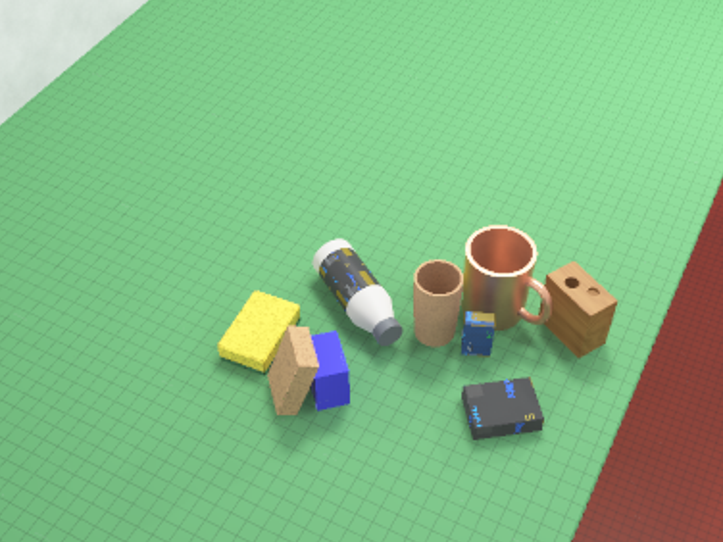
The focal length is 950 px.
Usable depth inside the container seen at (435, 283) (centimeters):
8.2
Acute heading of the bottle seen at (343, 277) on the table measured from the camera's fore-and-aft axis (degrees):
28
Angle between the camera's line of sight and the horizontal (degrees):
48
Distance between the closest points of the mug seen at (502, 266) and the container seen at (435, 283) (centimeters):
1.3
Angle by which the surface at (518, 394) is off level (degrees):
0
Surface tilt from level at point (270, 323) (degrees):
0
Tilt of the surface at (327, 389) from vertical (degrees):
0
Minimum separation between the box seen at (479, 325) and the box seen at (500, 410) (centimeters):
4.6
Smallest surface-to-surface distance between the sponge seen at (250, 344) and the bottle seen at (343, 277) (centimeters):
4.1
